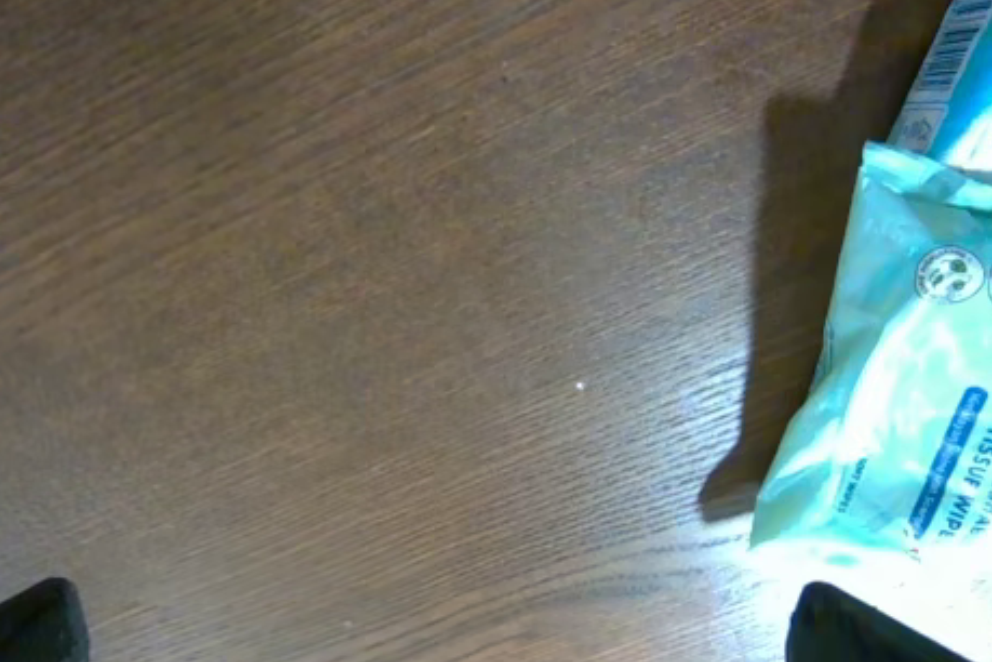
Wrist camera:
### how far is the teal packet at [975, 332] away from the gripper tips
15.9 centimeters

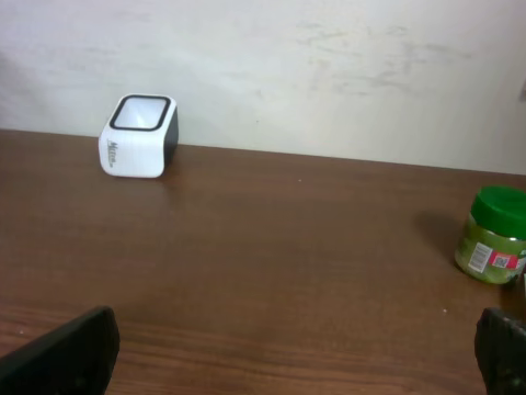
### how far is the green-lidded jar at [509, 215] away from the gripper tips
31.5 centimeters

